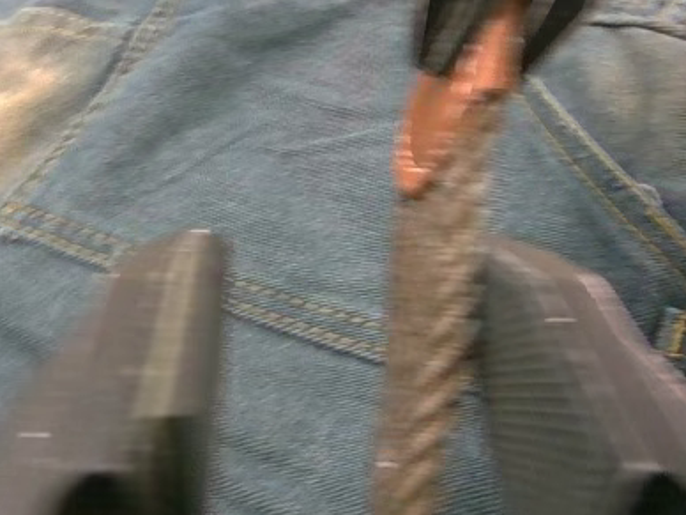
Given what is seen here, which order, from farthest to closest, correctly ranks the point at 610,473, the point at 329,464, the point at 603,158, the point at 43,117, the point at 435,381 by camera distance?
the point at 43,117
the point at 603,158
the point at 329,464
the point at 435,381
the point at 610,473

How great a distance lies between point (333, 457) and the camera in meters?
0.173

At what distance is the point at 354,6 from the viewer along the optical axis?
266 millimetres

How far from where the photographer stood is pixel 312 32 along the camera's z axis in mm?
260

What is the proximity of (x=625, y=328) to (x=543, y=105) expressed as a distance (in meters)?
0.165

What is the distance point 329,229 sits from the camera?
212 millimetres

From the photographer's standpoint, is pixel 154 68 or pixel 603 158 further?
pixel 154 68

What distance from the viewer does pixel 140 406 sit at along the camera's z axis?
6.1cm

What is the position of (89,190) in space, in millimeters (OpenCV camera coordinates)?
(-85, -22, 228)

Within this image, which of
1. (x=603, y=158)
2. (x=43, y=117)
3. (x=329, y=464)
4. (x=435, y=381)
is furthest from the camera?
(x=43, y=117)

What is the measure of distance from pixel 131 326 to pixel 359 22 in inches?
8.53

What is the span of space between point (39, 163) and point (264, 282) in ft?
0.327

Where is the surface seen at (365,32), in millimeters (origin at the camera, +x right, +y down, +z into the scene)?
(8, -84, 258)

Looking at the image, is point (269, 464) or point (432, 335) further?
point (269, 464)

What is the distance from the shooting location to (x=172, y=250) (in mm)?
84

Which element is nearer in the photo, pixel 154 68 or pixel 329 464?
pixel 329 464

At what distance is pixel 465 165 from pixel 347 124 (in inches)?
5.78

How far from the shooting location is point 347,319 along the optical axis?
19.3 cm

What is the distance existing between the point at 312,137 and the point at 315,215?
0.033 m

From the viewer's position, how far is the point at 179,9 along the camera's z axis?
0.273m

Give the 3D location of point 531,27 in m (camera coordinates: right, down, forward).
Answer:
(0.026, -0.031, 0.095)

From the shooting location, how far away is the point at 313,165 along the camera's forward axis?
0.743 feet

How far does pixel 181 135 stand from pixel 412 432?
7.13 inches
